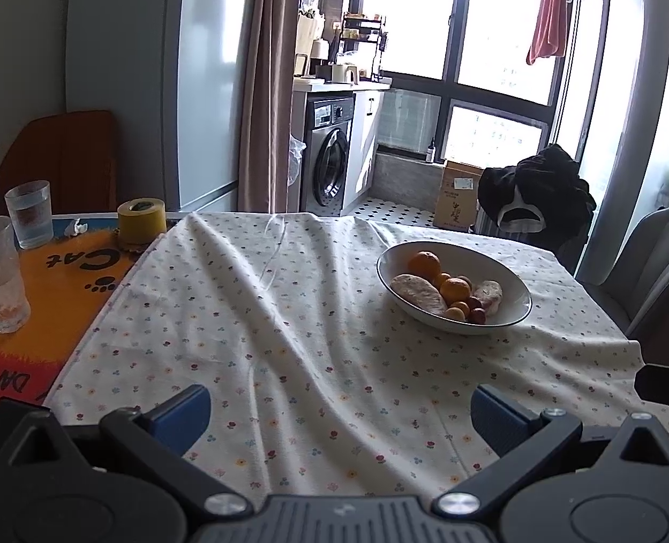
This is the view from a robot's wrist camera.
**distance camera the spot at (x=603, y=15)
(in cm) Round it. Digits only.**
138

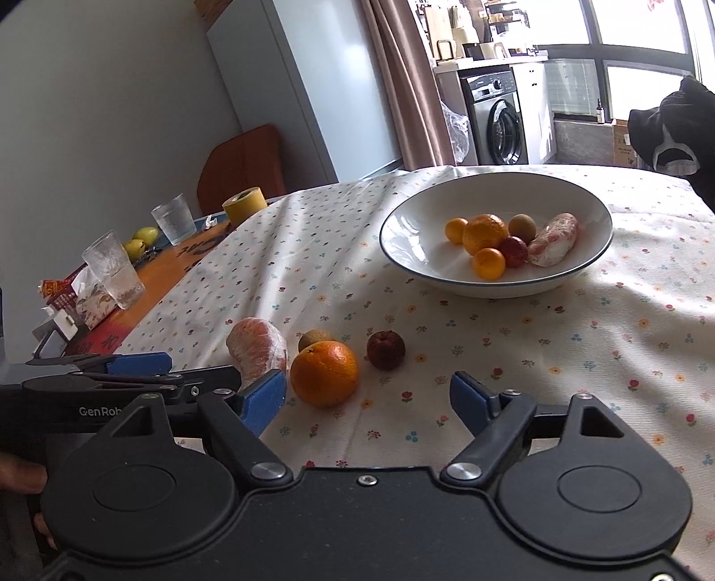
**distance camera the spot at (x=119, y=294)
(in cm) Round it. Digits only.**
45

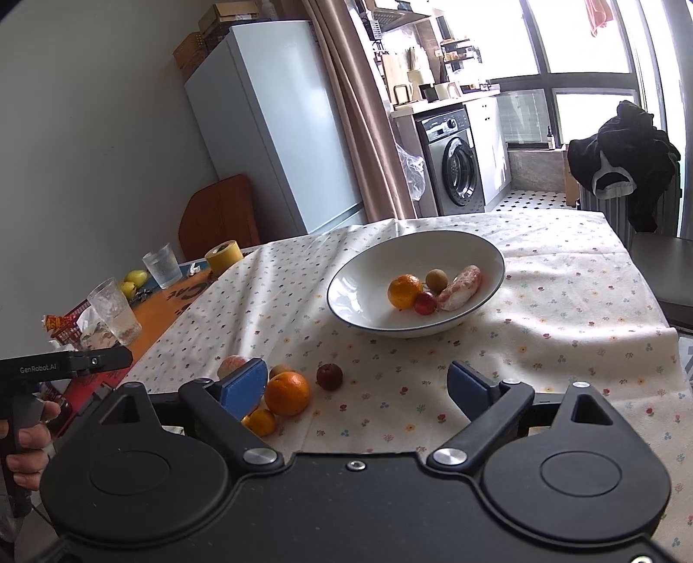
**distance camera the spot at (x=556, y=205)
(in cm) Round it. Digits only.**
205

